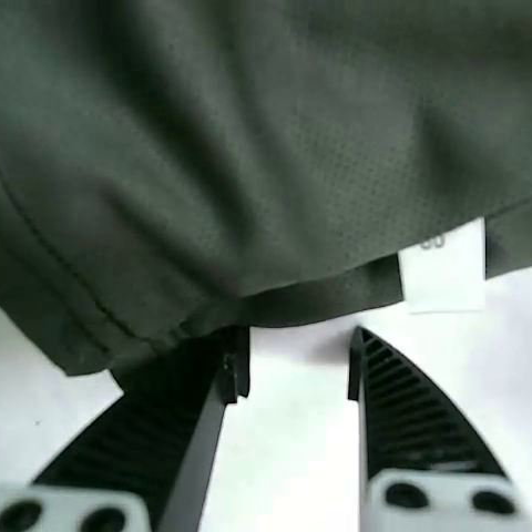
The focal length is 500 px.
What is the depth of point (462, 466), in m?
0.081
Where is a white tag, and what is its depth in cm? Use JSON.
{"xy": [444, 267], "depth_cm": 10.7}
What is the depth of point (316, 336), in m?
0.121
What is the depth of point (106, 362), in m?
0.113
